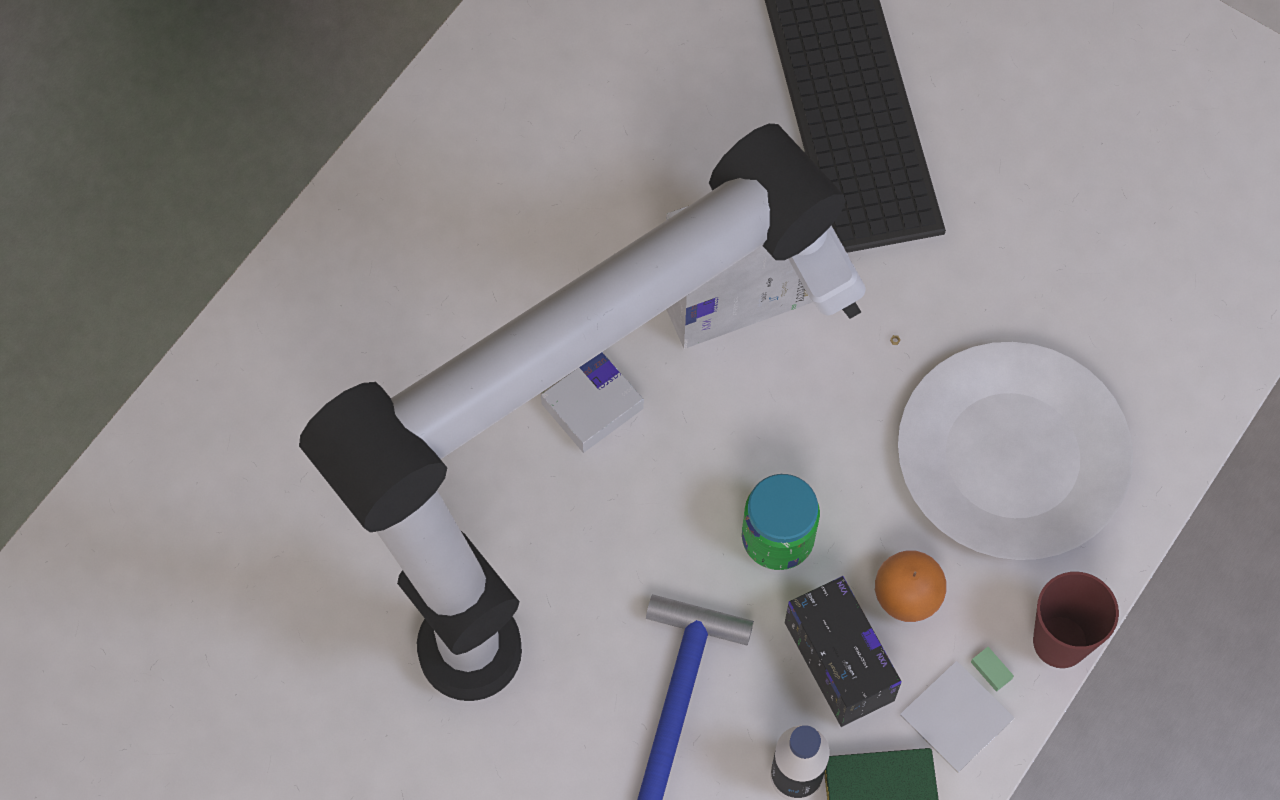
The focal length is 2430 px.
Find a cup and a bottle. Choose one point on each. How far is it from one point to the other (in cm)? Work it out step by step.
Cup: pixel (1073, 618), depth ≈ 255.2 cm
Bottle: pixel (799, 763), depth ≈ 238.1 cm
Gap in the image plane ≈ 32.4 cm
Depth gap = 255.2 − 238.1 = 17.1 cm
Straight-line distance = √(gap in the image plane² + depth gap²) = √(32.4² + 17.1²) = 36.6 cm
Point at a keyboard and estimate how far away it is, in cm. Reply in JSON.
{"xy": [856, 118], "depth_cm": 277.8}
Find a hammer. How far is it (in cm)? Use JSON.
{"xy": [683, 678], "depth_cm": 250.8}
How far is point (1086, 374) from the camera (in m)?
2.648
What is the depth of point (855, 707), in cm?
246.3
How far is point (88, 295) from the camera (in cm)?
351.3
